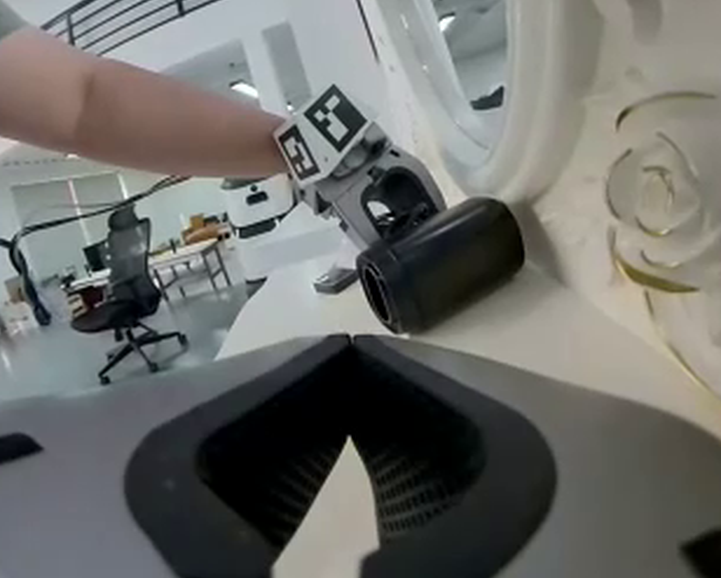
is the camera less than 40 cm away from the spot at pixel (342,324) no
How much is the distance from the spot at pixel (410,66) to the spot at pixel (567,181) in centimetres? 38 cm
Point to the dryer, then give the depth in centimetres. (443,263), 27 cm
